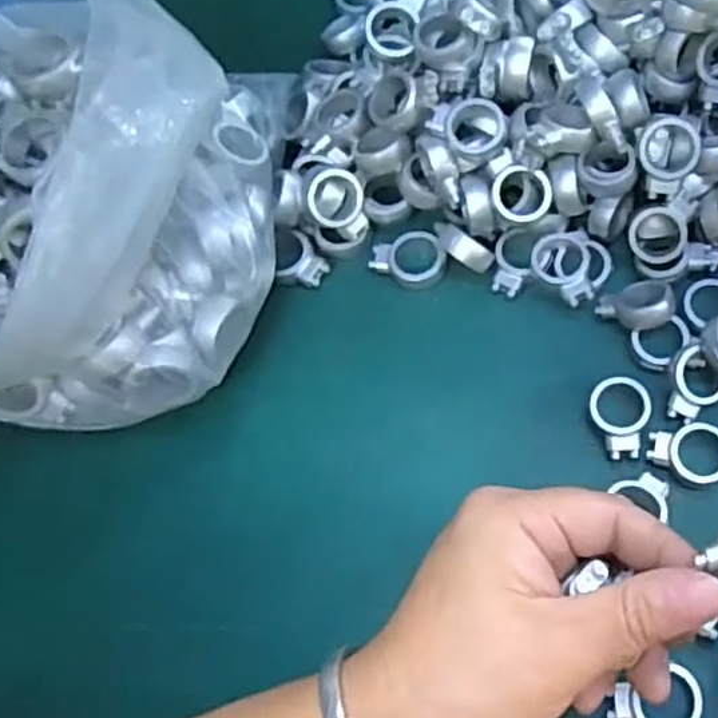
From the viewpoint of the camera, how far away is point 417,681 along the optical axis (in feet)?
0.744

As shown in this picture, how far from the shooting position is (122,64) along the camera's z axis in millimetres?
280

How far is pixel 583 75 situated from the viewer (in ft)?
1.050

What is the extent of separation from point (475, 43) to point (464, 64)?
0.033 ft

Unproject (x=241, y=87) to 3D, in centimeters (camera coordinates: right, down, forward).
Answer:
(-4.9, -12.8, 39.3)

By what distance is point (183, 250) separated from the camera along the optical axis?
326mm

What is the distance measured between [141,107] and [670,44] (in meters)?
0.206

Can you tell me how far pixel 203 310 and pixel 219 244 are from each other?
27 mm

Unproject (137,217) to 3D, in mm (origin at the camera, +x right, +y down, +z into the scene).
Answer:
(-70, -49, 298)

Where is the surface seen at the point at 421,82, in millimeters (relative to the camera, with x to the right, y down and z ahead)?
(30, -119, 340)

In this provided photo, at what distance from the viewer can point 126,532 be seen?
0.358 meters

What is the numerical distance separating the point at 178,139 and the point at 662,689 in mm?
243

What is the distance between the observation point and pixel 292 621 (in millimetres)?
331

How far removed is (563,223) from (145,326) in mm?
178

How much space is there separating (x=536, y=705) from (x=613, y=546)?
0.050 m

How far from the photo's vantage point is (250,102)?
0.390m

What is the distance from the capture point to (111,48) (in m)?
0.280

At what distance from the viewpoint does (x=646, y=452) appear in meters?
0.312
